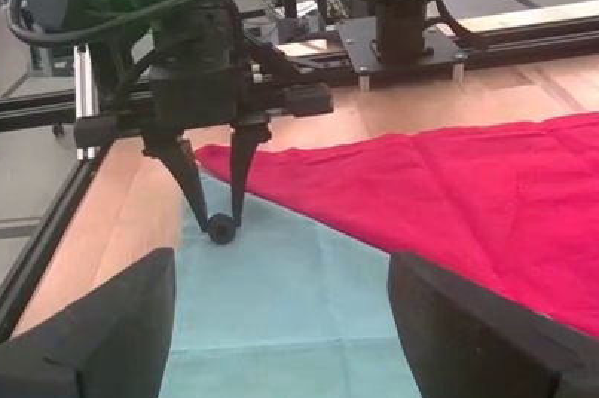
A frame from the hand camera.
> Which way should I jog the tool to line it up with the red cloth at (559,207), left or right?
right
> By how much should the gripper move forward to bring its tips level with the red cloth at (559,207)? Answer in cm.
22.3
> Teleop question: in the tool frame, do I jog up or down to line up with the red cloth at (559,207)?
down
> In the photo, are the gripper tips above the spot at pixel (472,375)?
yes
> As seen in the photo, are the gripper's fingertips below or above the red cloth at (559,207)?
below
